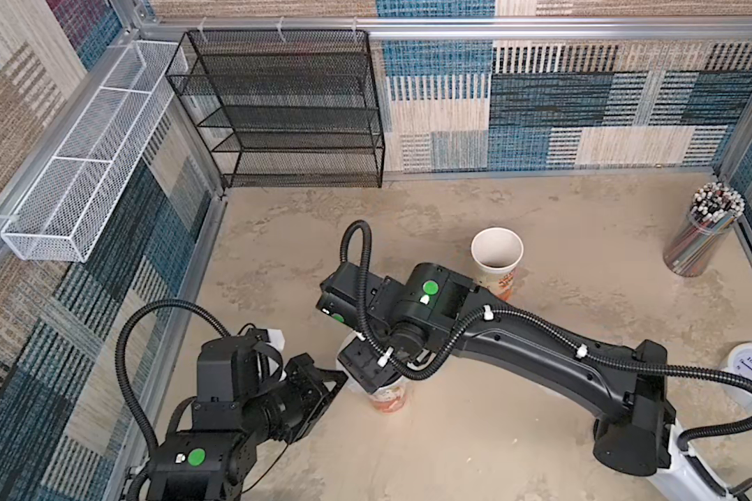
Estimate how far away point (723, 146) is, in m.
1.223
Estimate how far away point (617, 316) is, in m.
1.002
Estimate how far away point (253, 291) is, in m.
1.049
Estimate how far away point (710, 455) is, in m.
0.846
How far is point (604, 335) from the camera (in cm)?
98.1
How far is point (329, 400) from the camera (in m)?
0.666
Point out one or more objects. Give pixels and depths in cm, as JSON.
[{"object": "black wire shelf rack", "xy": [274, 107], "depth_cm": 112.5}]
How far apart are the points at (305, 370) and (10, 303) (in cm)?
40.3
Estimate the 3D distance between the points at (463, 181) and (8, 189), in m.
0.816
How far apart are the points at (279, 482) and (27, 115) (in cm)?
63.8
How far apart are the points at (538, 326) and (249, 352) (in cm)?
31.3
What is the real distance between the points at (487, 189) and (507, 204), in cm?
6.2
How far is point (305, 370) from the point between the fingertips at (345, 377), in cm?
10.6
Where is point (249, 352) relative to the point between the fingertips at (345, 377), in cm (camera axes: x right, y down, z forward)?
-7.0, -7.5, -17.0
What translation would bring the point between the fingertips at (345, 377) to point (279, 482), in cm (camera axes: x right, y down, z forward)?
-11.9, 18.6, 7.8
